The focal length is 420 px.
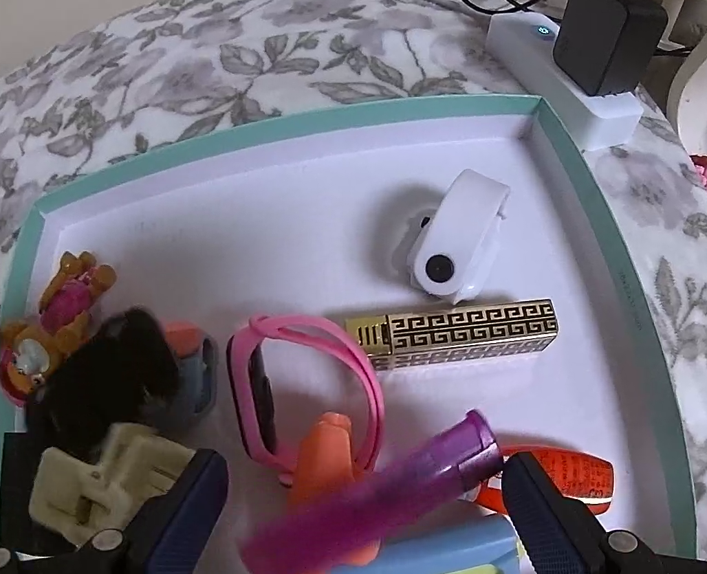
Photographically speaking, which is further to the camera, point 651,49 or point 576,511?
point 651,49

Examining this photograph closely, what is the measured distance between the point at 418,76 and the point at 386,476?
23.7cm

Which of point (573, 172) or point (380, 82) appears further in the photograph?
point (380, 82)

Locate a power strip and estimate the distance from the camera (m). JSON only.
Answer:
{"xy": [560, 75], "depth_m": 0.207}

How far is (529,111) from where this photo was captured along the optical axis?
0.200m

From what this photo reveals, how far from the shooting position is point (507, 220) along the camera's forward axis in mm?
193

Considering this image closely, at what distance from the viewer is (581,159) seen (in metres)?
0.173

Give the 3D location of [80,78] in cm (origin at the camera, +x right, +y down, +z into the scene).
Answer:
(-25.5, -20.6, 30.4)

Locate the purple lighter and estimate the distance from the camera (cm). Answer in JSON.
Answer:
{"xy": [374, 515], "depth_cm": 10.3}

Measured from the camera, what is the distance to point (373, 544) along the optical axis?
0.106 m

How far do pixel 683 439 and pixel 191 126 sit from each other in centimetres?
30.5

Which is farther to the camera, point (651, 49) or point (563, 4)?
point (563, 4)

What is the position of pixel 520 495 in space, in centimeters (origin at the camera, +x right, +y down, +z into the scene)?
(4.3, 5.3, 9.3)

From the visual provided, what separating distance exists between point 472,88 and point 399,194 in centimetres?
10.5

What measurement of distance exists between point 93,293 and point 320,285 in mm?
109

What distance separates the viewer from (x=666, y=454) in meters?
0.123

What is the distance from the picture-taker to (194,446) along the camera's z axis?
0.516 ft

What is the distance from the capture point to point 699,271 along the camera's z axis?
0.579 feet

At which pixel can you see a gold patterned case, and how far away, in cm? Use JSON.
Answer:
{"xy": [463, 333], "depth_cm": 14.8}

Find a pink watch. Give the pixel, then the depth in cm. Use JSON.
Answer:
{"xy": [298, 385], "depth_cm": 16.6}

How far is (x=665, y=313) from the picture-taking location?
0.168 meters
